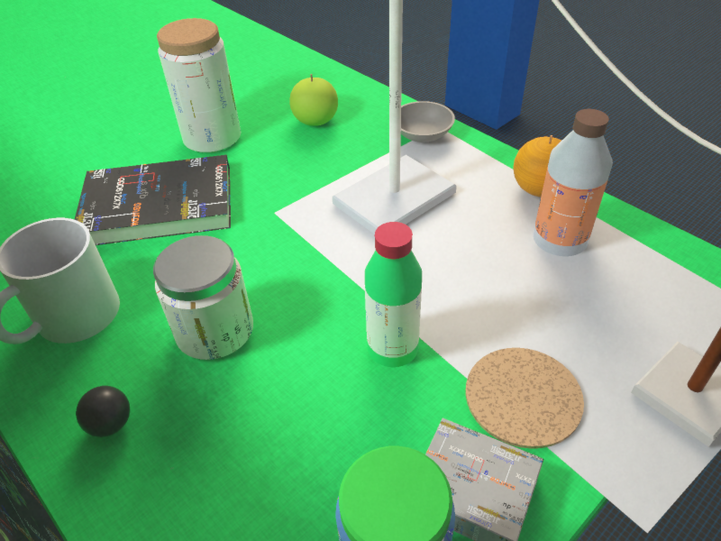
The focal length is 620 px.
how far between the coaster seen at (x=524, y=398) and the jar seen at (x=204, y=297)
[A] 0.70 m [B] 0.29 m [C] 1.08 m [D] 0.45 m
B
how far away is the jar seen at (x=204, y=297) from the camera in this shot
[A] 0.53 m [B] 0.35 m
A
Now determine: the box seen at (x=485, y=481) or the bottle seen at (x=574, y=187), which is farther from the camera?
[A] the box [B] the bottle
B
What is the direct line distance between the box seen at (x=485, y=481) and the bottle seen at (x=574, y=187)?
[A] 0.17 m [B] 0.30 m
B
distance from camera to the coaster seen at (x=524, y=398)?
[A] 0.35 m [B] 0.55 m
B
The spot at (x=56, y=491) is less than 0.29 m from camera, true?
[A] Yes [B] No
B
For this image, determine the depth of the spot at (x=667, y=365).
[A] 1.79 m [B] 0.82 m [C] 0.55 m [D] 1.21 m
C
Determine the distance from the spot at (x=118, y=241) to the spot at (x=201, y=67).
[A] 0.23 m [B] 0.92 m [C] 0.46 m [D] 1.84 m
A
